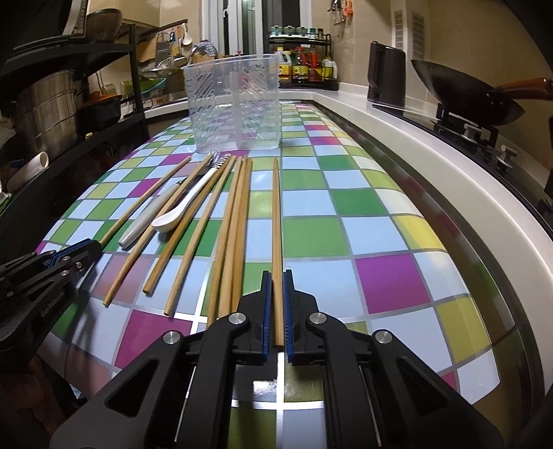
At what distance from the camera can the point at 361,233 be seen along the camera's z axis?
16.3cm

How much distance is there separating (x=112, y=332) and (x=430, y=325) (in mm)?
205

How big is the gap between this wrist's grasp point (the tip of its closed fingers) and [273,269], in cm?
1.2

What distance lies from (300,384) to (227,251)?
100 mm

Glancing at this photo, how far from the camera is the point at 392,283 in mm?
123

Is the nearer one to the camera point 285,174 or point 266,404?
point 266,404

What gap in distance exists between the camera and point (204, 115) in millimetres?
290

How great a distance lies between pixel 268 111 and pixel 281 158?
8.1 cm

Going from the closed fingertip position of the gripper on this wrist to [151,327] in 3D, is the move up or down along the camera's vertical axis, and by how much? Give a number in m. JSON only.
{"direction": "down", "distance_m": 0.026}

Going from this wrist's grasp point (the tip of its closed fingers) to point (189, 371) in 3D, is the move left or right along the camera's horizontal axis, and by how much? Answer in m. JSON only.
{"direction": "left", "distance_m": 0.032}

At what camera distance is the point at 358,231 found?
16.4 cm

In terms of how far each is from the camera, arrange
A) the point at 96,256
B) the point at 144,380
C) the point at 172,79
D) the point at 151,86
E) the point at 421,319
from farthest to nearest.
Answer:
the point at 172,79
the point at 151,86
the point at 96,256
the point at 421,319
the point at 144,380

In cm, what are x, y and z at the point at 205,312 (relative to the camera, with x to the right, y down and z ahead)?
(-4.2, 5.2, 11.6)

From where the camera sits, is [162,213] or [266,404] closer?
[266,404]

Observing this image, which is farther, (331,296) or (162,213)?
(162,213)

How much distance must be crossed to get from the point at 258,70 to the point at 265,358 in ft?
1.06

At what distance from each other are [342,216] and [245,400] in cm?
15.8

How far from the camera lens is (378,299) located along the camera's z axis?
0.380 ft

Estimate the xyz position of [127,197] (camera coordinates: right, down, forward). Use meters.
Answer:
(-0.195, -0.039, 0.227)

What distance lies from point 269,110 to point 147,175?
0.21 metres

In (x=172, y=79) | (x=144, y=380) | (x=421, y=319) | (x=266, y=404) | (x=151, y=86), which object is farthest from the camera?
(x=172, y=79)

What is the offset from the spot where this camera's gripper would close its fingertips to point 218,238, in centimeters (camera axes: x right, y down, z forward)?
(-4.5, -2.7, 3.1)

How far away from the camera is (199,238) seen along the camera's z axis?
0.541ft

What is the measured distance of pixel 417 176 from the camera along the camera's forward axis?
233mm

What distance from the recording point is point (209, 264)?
0.14 m

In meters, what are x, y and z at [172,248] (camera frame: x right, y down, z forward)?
(-0.082, 0.018, 0.152)

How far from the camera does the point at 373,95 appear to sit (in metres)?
0.61
